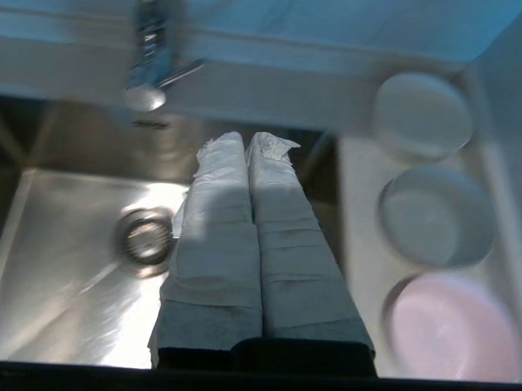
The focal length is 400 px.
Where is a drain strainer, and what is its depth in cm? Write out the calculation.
Position in the image: (145, 240)
Opposite edges: (145, 209), (145, 265)
Span in pixels = 265 - 209 = 56 px
Actual span ≈ 9.9 cm
Depth = focal length * actual span / span in pixels = 400 * 9.9 / 56 = 70.7 cm
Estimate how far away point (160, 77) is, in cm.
48.4
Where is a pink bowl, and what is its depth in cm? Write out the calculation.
Position in the image: (456, 341)
Opposite edges: (389, 324), (515, 329)
Span in pixels = sqrt((515 - 389)^2 + (329 - 324)^2) = 126 px
Actual span ≈ 13.6 cm
Depth = focal length * actual span / span in pixels = 400 * 13.6 / 126 = 43.2 cm
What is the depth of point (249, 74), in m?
0.57
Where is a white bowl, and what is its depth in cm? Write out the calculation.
Position in the image: (423, 126)
Opposite edges: (374, 107), (471, 124)
Span in pixels = sqrt((471 - 374)^2 + (124 - 107)^2) = 98 px
Actual span ≈ 12.4 cm
Depth = focal length * actual span / span in pixels = 400 * 12.4 / 98 = 50.6 cm
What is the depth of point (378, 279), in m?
0.45
